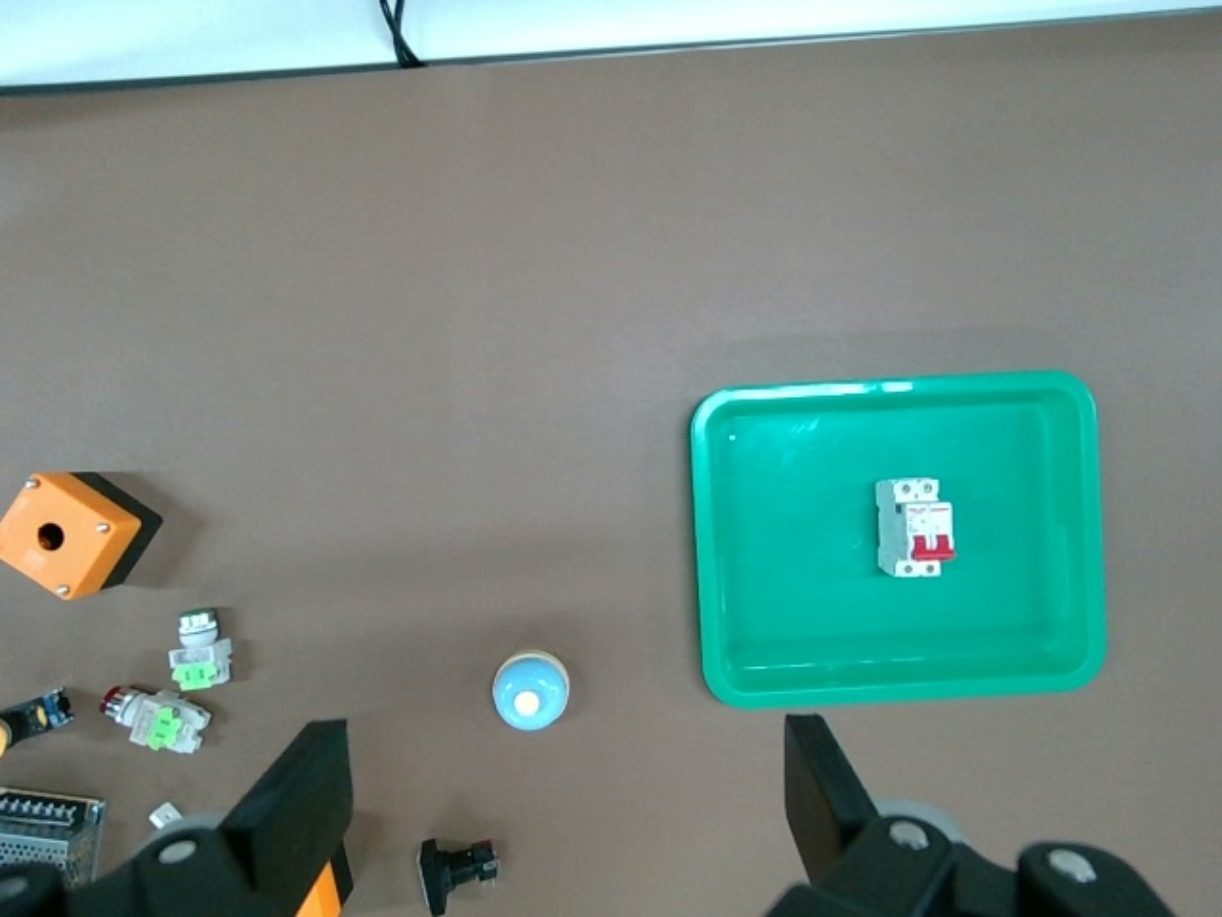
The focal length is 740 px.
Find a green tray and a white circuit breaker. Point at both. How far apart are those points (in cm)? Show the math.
Green tray: pixel (804, 621), depth ~ 63.2 cm
White circuit breaker: pixel (913, 516), depth ~ 56.9 cm
Difference across the image ~ 11.7 cm
Depth difference = 63.2 - 56.9 = 6.3 cm
Total distance = sqrt(difference across the image**2 + depth difference**2) = sqrt(11.7**2 + 6.3**2) = 13.3 cm
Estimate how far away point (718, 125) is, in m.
0.62
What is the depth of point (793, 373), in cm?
62.9
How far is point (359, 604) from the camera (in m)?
0.63
